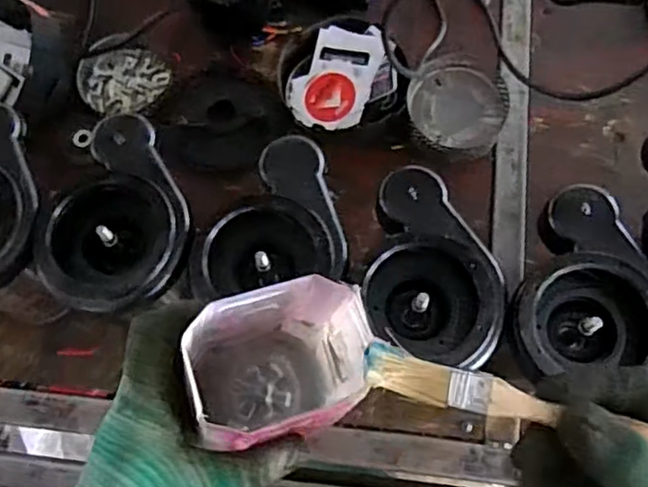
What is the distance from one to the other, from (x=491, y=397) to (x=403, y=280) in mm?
213

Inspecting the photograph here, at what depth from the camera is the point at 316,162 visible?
1.758 feet

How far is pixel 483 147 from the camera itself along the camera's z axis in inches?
27.80

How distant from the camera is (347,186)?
0.723 m

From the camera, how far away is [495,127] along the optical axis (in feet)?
2.300

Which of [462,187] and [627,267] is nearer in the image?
[627,267]

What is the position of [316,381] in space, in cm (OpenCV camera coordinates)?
(-0.5, 8.7, 41.2)

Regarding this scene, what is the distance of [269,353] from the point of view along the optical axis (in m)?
0.416

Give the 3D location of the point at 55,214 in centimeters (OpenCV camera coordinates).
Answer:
(-21.7, -2.3, 52.8)

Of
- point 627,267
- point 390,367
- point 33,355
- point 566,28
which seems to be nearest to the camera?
point 390,367

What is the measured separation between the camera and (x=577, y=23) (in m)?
0.770

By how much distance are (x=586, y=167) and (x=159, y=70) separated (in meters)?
0.502

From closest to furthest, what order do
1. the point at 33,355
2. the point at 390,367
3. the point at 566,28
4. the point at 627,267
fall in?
the point at 390,367, the point at 627,267, the point at 33,355, the point at 566,28

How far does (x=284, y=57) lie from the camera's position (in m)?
0.735

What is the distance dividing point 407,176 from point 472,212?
0.657 feet

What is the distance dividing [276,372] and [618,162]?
1.635 feet

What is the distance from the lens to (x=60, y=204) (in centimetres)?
53.2

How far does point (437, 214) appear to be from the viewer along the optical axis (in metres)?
0.515

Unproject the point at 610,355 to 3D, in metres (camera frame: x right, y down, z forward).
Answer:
(0.218, 0.085, 0.497)

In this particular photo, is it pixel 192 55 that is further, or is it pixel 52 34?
pixel 192 55

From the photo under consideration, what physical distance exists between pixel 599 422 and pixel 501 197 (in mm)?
444

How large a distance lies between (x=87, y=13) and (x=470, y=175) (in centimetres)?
51.2

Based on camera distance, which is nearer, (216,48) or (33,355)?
(33,355)
